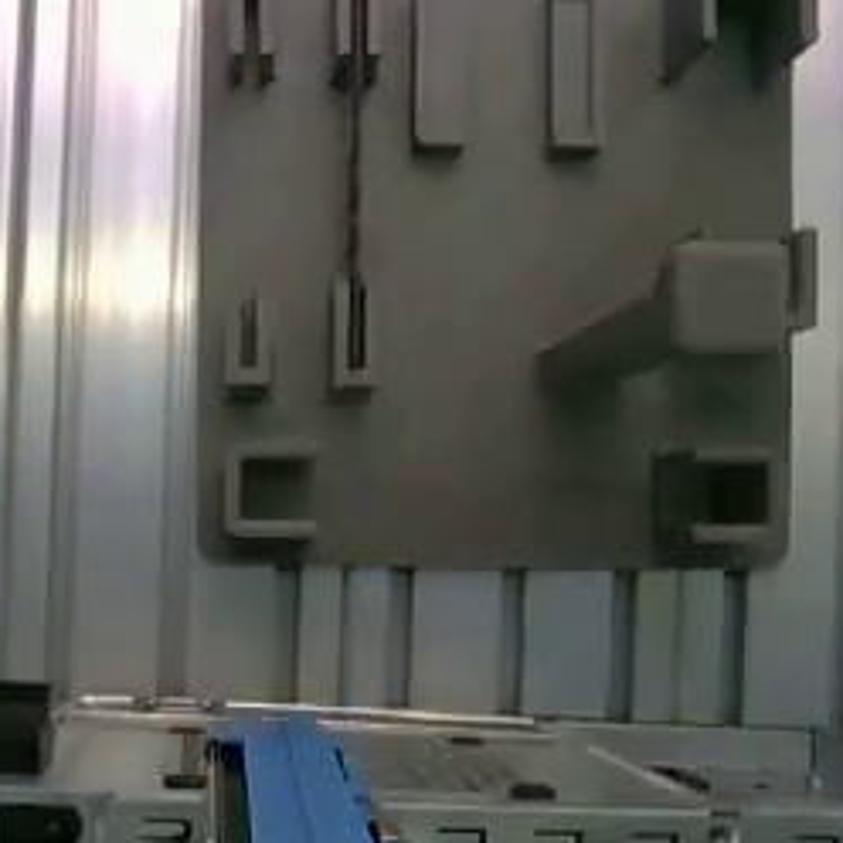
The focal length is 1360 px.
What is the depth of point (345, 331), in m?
0.448
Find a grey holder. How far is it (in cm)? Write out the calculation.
Pixel: (511, 263)
Endpoints: (202, 254), (814, 254)
Apparent size = 814 − 202 = 612 px
True size ≈ 20.3 cm
Distance from the camera = focal length × true size ÷ apparent size = 1360 × 20.3 ÷ 612 = 45.1 cm
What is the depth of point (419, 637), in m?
0.477
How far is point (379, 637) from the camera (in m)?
0.477
